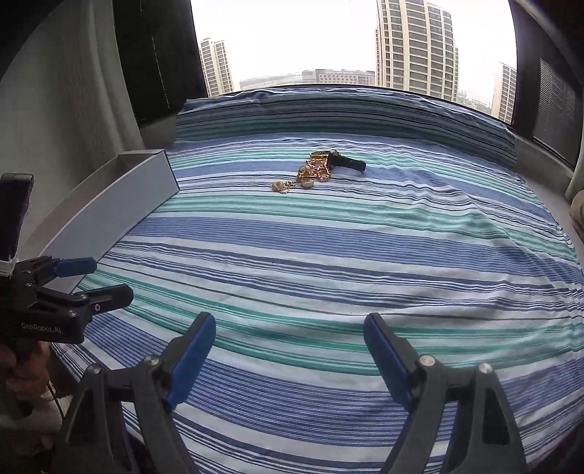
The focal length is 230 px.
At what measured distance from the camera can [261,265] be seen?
265 mm

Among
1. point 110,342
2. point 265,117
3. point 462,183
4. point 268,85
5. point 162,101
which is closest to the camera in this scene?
point 110,342

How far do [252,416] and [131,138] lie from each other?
103.7cm

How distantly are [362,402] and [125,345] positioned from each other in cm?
26.3

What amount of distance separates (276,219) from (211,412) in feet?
0.850

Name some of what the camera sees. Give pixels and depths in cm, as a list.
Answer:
- grey cardboard box (128, 190): 32.4 cm

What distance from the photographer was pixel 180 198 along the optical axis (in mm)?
408

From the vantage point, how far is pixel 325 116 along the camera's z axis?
56.1 centimetres

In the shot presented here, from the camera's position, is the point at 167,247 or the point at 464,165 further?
the point at 464,165

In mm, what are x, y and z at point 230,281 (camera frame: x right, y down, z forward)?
(-68, 35, 253)

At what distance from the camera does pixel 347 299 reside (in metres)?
0.221

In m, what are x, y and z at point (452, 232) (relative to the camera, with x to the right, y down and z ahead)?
(0.237, -0.028, 0.261)

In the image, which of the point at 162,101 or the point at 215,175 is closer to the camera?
the point at 215,175

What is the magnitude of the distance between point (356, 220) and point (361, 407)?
0.236 m

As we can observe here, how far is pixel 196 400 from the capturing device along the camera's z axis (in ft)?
0.521

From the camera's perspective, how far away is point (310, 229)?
0.300 meters

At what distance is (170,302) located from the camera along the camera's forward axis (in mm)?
239

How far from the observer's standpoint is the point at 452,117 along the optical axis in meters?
0.435
